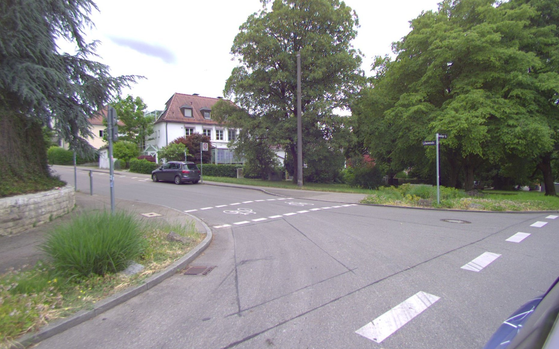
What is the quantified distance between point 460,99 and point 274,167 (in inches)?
695

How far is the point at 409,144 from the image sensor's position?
2317 centimetres

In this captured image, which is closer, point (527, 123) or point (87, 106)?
point (87, 106)

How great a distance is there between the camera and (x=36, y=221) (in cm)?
805

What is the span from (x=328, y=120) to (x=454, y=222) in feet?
41.2

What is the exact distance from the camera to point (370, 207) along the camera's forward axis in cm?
1230

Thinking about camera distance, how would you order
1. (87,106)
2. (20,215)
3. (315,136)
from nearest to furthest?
1. (20,215)
2. (87,106)
3. (315,136)

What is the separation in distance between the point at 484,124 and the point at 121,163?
114ft

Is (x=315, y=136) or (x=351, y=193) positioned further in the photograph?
(x=315, y=136)

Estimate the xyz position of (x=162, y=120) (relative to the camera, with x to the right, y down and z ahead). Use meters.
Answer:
(-14.74, -6.63, 37.66)

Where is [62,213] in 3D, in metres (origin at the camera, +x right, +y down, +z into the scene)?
(-7.09, 1.22, 9.64)

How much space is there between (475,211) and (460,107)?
30.8ft

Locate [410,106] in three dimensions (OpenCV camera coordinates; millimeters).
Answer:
(8950, -4448, 20848)

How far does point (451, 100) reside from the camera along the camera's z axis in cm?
2081

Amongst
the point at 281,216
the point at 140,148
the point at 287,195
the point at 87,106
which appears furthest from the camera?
the point at 140,148

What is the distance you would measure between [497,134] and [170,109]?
36016 millimetres

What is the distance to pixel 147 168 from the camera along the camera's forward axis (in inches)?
1187

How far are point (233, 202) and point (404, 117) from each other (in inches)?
549

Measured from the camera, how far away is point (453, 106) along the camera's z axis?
18620 millimetres

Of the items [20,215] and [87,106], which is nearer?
[20,215]

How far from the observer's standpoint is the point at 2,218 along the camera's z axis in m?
6.91

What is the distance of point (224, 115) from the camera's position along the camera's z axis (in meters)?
25.6

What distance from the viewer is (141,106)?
39.7 m
